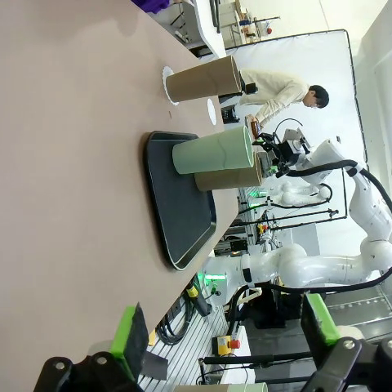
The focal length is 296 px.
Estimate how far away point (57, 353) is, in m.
0.223
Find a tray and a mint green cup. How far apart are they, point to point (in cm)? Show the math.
Tray: at (184, 237), depth ≈ 61.0 cm
Mint green cup: at (211, 154), depth ≈ 56.3 cm
Offset across the image ≈ 17.4 cm
Depth offset = 61.0 - 56.3 = 4.7 cm
Total distance = √(offset across the image² + depth offset²) = √(17.4² + 4.7²) = 18.0 cm
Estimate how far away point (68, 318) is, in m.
0.254
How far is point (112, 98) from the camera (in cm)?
40.8
